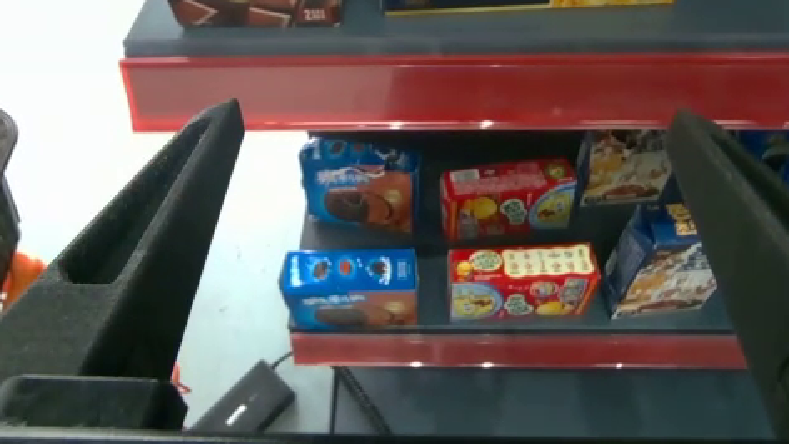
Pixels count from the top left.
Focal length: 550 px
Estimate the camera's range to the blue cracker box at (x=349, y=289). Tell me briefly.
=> Approximately 52.5 centimeters.
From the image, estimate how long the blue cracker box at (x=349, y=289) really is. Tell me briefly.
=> That's around 13.1 centimeters.
